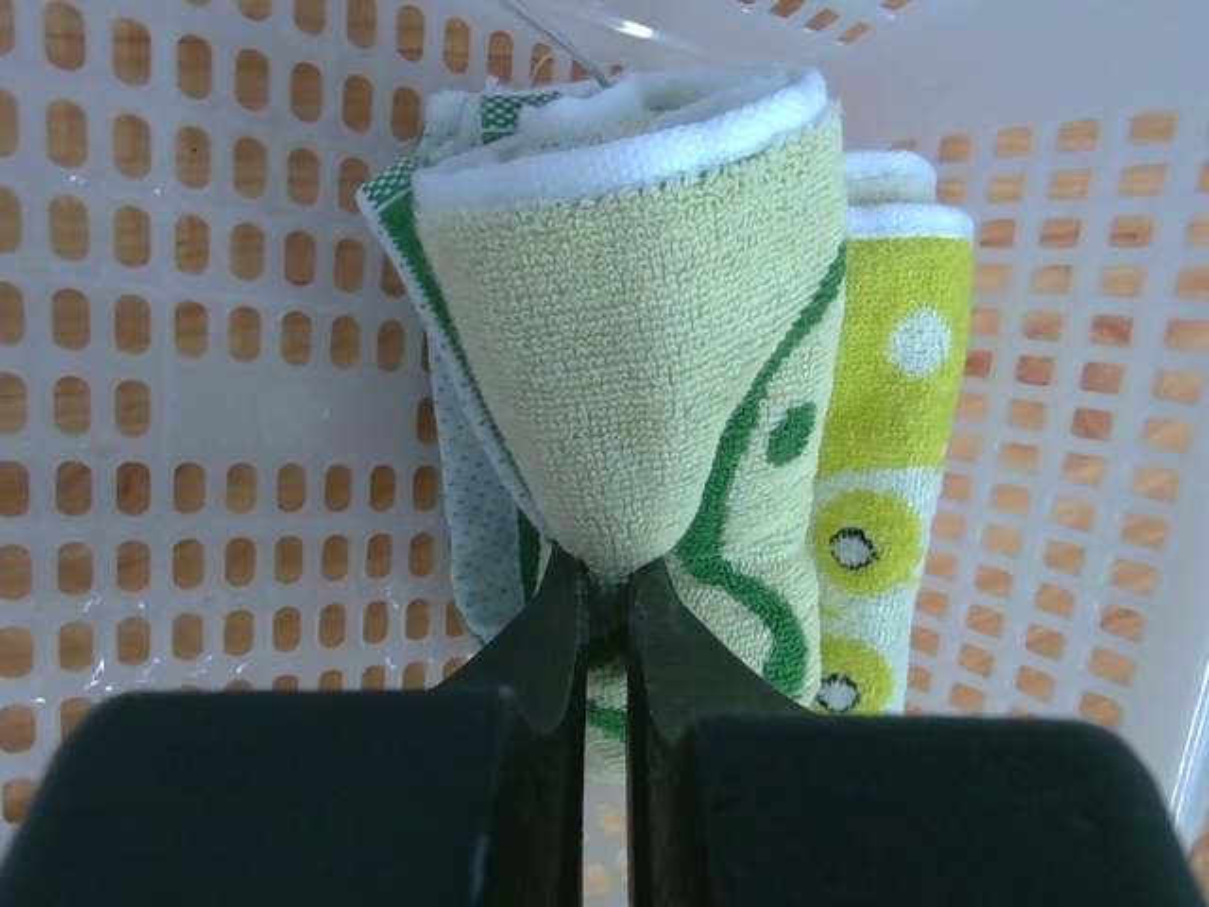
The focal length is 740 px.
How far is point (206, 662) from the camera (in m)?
0.160
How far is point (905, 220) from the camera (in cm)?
14.8
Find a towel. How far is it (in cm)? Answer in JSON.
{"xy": [618, 256], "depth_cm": 9.3}
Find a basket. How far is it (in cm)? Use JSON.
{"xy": [223, 524], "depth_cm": 15.6}
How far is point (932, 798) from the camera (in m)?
0.031
